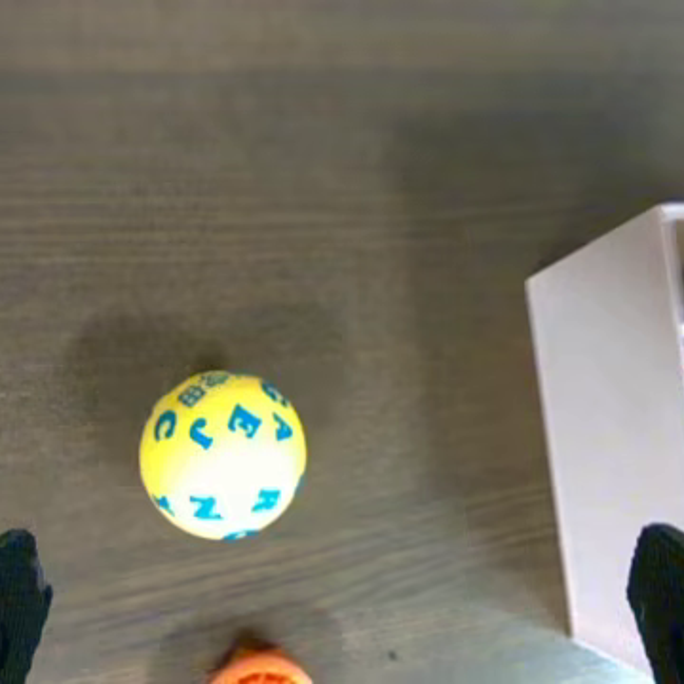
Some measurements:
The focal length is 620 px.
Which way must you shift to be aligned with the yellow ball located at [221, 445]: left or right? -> Left.
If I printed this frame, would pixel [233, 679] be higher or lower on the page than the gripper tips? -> Lower.
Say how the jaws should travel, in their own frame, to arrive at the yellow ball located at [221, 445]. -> 1.7 in left, 2.3 in down and 4.5 in forward.
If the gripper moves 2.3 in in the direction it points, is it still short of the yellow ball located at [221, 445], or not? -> Yep.
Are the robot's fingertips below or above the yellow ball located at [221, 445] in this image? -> Below.
